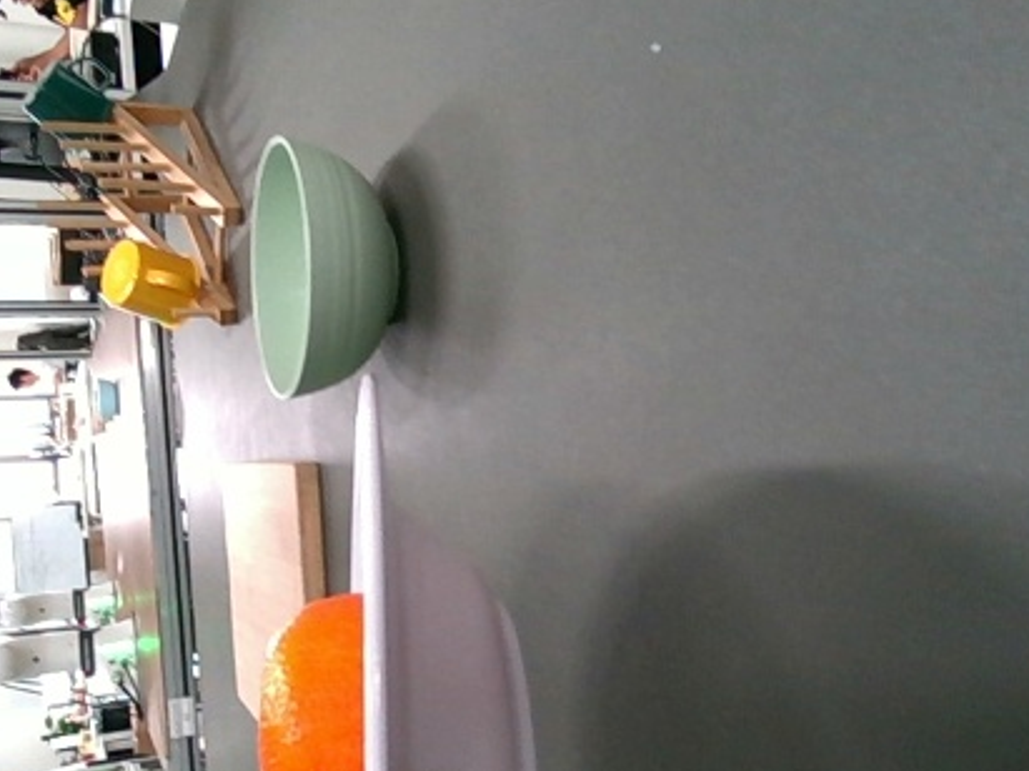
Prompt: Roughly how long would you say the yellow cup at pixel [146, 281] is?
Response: 3.6 in

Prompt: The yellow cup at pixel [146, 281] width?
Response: 2.4 in

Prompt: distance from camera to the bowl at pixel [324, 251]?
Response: 17.4 in

